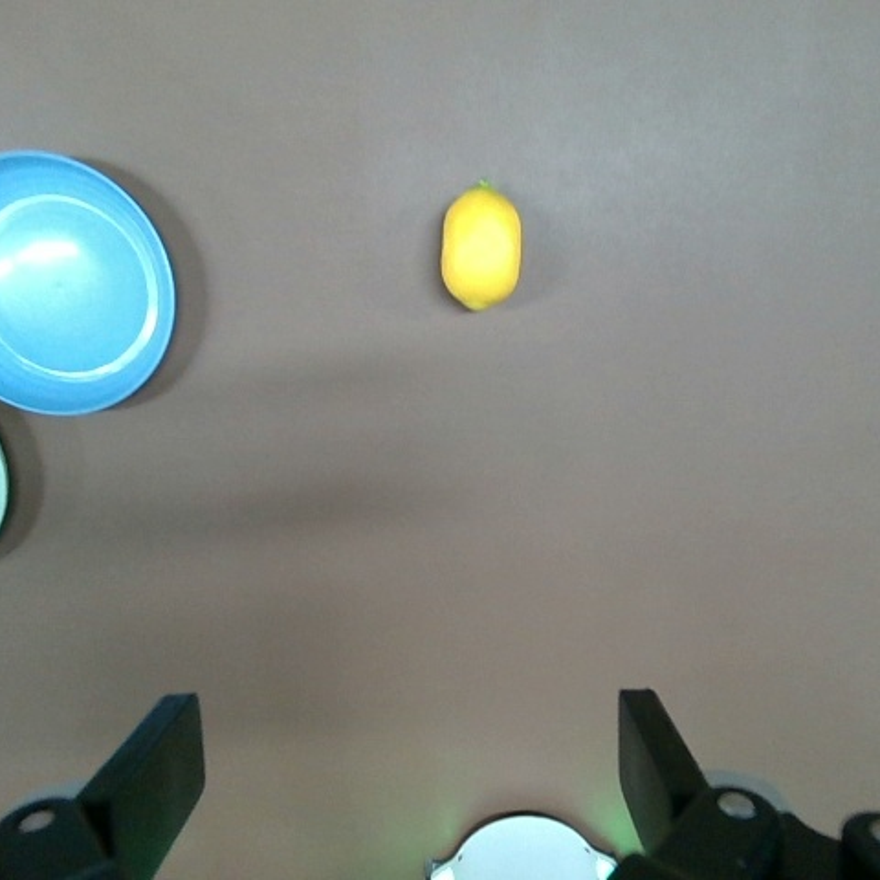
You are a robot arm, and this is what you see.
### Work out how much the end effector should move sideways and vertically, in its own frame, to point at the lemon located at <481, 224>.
right by 3.0 cm / up by 17.3 cm

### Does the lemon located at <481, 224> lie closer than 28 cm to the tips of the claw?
no

